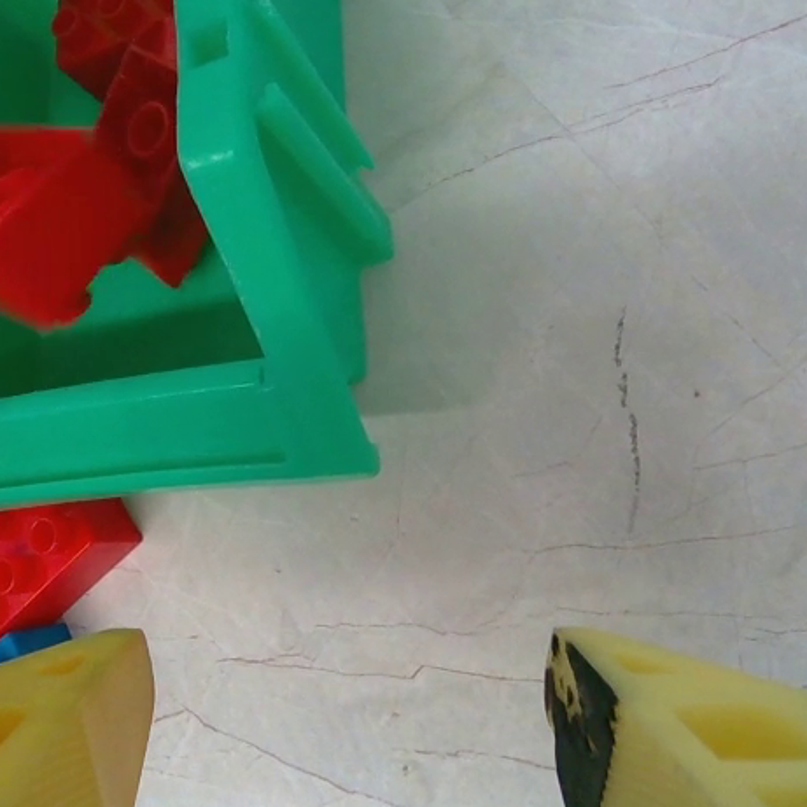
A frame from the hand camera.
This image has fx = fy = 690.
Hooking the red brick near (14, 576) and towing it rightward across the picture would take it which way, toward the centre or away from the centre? toward the centre
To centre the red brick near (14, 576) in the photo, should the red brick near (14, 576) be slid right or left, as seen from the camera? right
